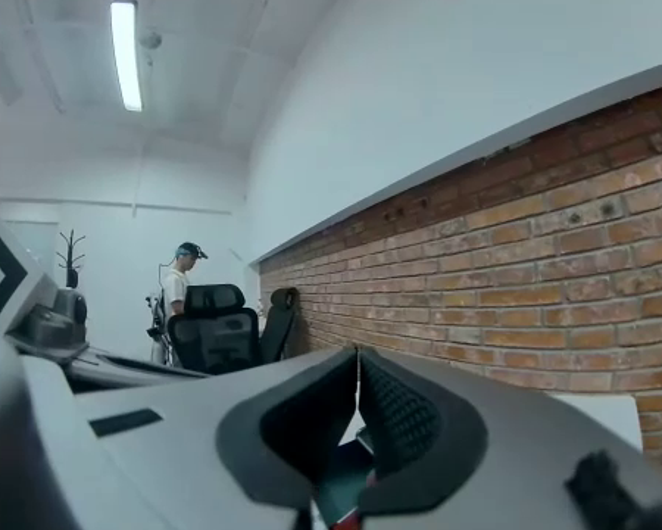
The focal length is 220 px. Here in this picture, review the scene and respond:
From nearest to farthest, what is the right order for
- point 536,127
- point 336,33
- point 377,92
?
point 536,127 < point 377,92 < point 336,33

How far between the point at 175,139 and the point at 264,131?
1541 millimetres

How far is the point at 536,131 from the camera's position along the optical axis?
354 mm

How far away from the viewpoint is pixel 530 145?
16.11 inches

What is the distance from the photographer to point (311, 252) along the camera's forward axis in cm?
157.7

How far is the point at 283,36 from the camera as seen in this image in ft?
4.53

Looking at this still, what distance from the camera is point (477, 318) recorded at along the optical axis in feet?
1.93

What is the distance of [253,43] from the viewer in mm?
1434

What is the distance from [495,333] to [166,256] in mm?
3293

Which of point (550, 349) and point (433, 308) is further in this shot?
point (433, 308)

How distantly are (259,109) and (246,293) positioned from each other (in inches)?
92.75

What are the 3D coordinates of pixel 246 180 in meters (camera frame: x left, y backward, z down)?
(1.298, -3.130, -1.246)

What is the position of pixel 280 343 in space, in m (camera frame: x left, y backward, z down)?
(0.362, -1.555, 0.559)

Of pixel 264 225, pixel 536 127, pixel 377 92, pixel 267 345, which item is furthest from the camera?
pixel 264 225

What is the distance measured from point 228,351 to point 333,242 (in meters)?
0.89

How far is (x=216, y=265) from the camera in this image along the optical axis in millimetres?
2840

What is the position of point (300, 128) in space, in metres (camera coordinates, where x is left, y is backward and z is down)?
(0.233, -1.403, -0.955)

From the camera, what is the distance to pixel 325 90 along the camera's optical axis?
1.10 metres

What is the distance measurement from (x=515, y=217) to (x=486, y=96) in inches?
13.15

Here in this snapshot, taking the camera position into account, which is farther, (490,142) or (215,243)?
(215,243)

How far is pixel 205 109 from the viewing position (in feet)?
7.37

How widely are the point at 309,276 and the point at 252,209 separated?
157.4 centimetres

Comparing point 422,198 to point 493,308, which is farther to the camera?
point 422,198
